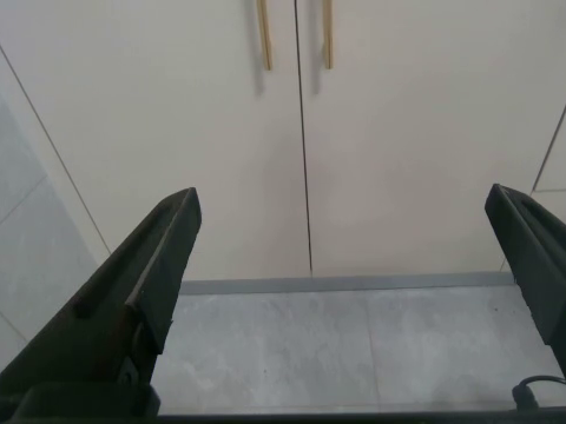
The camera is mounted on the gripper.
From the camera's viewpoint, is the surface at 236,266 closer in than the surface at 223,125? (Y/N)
N
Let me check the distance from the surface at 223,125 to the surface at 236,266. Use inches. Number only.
12.8
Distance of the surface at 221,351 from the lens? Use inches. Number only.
33.1
